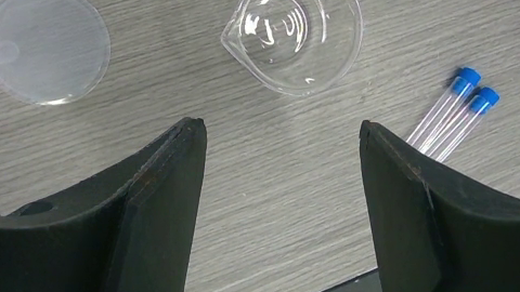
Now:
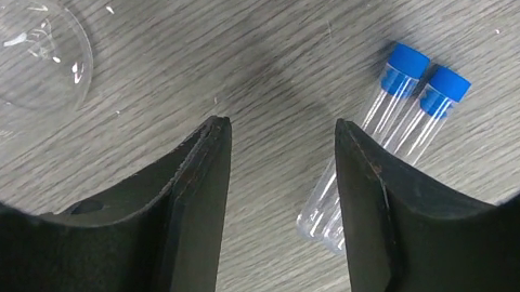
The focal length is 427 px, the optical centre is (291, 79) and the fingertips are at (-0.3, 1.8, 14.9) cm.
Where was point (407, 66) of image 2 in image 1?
[470, 79]
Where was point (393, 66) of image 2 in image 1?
[463, 78]
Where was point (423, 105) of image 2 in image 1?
[471, 107]
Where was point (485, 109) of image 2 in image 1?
[499, 120]
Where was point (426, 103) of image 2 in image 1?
[474, 105]
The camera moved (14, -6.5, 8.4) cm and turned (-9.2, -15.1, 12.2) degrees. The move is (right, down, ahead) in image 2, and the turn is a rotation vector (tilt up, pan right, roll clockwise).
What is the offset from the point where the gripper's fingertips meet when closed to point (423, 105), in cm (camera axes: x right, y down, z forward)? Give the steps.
Match in image 1: (471, 107)
Lens distortion: small
Corrected for the turn = (471, 107) rotated by (9.2, 15.1, -12.2) degrees = (621, -22)
Parallax in x = 621 − 423 = 198 px
Pixels from centre = 621 − 291 = 330 px
Depth = (focal length × move right − pixels from centre × move ahead) / parallax = (427 × 14 − 330 × 8.4) / 198 = (5978 − 2772) / 198 = 3206 / 198 = 16.2 cm
Right of the camera = (x − centre x) × depth / focal length = (423 − 291) × 16.2 / 427 = 5.0 cm
Down from the camera = (y − centre y) × depth / focal length = (105 − 79) × 16.2 / 427 = 1.0 cm
Offset = (right, down, depth) − fingertips = (5.0, 1.0, 16.2) − (-0.3, 1.8, 14.9) = (5.3, -0.8, 1.3) cm
Is that point where the fingertips would close? no
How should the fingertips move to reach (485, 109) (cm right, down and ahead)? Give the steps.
Match in image 1: (499, 120)
Lens distortion: small
Corrected for the turn = (499, 120) rotated by (9.2, 15.1, -12.2) degrees = (662, -15)
Parallax in x = 662 − 485 = 177 px
Pixels from centre = 662 − 291 = 371 px
Depth = (focal length × move right − pixels from centre × move ahead) / parallax = (427 × 14 − 371 × 8.4) / 177 = (5978 − 3116.4) / 177 = 2861.6 / 177 = 16.2 cm
Right of the camera = (x − centre x) × depth / focal length = (485 − 291) × 16.2 / 427 = 7.4 cm
Down from the camera = (y − centre y) × depth / focal length = (109 − 79) × 16.2 / 427 = 1.1 cm
Offset = (right, down, depth) − fingertips = (7.4, 1.1, 16.2) − (-0.3, 1.8, 14.9) = (7.7, -0.7, 1.3) cm
Is that point where the fingertips would close? no
